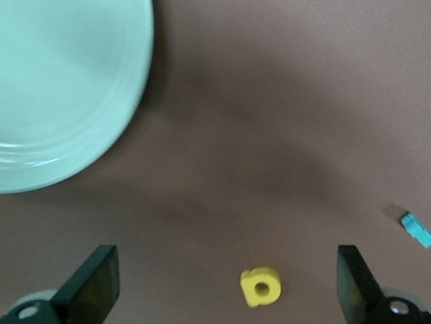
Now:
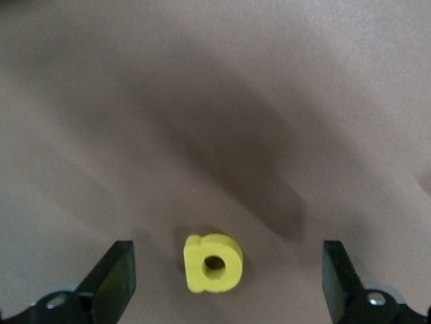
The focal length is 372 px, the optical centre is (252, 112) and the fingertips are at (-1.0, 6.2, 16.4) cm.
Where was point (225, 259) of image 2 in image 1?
[268, 283]
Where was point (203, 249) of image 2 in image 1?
[253, 278]
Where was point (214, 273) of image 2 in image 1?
[262, 293]
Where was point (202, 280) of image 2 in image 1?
[255, 298]
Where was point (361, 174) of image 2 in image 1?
[345, 215]
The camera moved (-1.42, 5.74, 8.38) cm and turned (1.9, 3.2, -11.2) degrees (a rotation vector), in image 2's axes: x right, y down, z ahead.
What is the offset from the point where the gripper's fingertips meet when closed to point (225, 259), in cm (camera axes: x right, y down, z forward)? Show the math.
Same point in image 1: (268, 283)
Lens distortion: small
Without the rotation = (268, 283) rotated by (-1.9, -3.2, 11.2) degrees = (212, 296)
Shift in y = 296 - 259 = 37 px
Pixels from centre = 296 - 112 = 184 px
Depth = (focal length * move down - pixels from centre * move ahead) / shift = (372 * 5.74 - 184 * 8.38) / 37 = (2135.28 - 1541.92) / 37 = 593.36 / 37 = 16.0 cm
Right of the camera = (x - centre x) * depth / focal length = (225 - 252) * 16.0 / 372 = -1.2 cm
Down from the camera = (y - centre y) * depth / focal length = (259 - 112) * 16.0 / 372 = 6.3 cm
Offset = (right, down, depth) - fingertips = (-1.2, 6.3, 16.0) - (-1.0, 6.2, 16.4) = (-0.2, 0.1, -0.4) cm
Is that point where the fingertips would close? yes
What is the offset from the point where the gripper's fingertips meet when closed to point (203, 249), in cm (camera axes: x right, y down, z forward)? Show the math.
Same point in image 1: (253, 278)
Lens distortion: small
Without the rotation = (253, 278) rotated by (-1.9, -3.2, 11.2) degrees = (198, 289)
Shift in y = 289 - 249 = 40 px
Pixels from centre = 289 - 112 = 177 px
Depth = (focal length * move down - pixels from centre * move ahead) / shift = (372 * 5.74 - 177 * 8.38) / 40 = (2135.28 - 1483.26) / 40 = 652.02 / 40 = 16.3 cm
Right of the camera = (x - centre x) * depth / focal length = (203 - 252) * 16.3 / 372 = -2.1 cm
Down from the camera = (y - centre y) * depth / focal length = (249 - 112) * 16.3 / 372 = 6.0 cm
Offset = (right, down, depth) - fingertips = (-2.1, 6.0, 16.3) - (-1.0, 6.2, 16.4) = (-1.1, -0.2, -0.1) cm
Is that point where the fingertips would close? yes
